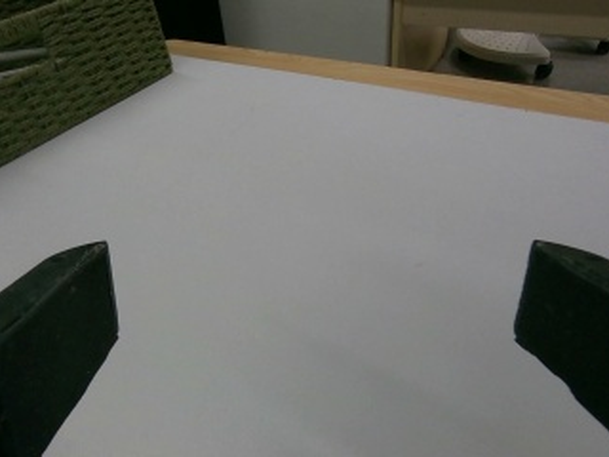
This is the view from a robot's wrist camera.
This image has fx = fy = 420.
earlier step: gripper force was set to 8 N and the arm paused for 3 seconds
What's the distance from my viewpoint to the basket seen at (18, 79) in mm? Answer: ~396 millimetres
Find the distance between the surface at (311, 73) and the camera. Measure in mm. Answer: ~505 millimetres
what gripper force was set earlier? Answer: 8 N
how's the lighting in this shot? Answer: a bit dim and greyish
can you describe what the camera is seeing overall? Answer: it's a view across a mostly bare white tabletop with a light wood edge, with two dark gripper fingers at the left and right. a green woven basket sits at the upper left, and some furniture and a wheeled base are visible in the background.
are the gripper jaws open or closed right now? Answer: they're open, with a wide gap between them.
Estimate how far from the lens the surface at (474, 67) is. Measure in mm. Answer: ~1782 millimetres
